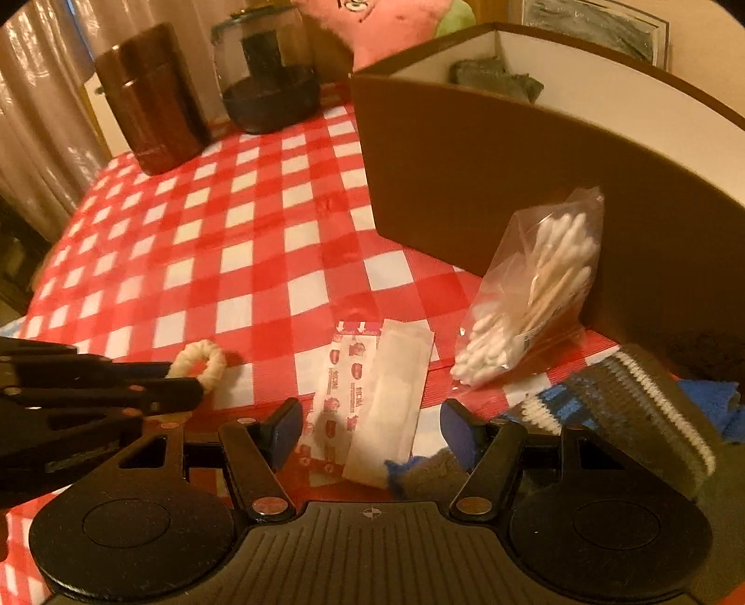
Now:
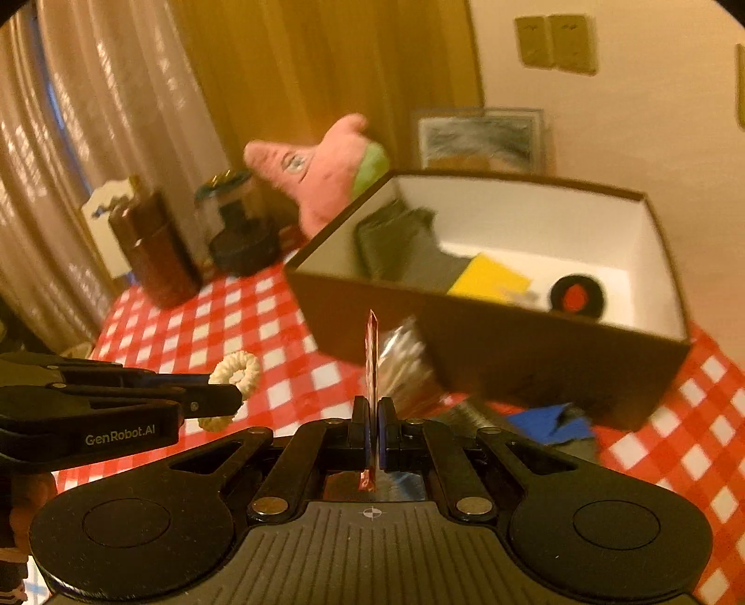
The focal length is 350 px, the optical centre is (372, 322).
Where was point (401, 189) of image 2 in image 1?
[503, 47]
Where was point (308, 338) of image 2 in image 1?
[360, 210]
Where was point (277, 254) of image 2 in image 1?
[316, 109]
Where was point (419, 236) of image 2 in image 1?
hidden
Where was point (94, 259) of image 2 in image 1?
[96, 139]
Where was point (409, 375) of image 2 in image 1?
[570, 290]
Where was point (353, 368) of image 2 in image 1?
[435, 265]
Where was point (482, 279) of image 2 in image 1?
hidden
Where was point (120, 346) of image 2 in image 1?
[94, 222]
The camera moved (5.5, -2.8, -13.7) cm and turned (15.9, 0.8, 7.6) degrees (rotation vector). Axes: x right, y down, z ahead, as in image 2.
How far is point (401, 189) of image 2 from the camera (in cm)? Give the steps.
Match in image 1: (503, 47)
Lens distortion: too large to triangulate
Depth: about 46.0 cm
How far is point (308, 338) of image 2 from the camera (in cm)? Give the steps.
Match in image 1: (360, 210)
Lens distortion: small
Corrected for the turn = (360, 210) rotated by (-15.9, -0.8, -7.6) degrees = (348, 313)
Disparity in x = 348 - 308 = 40 px
Pixels from centre = 348 - 372 = -24 px
Depth = (focal length * move right - pixels from centre * move ahead) / disparity = (350 * 5.5 - (-24) * (-13.7)) / 40 = (1925 - 328.8) / 40 = 1596.2 / 40 = 39.9 cm
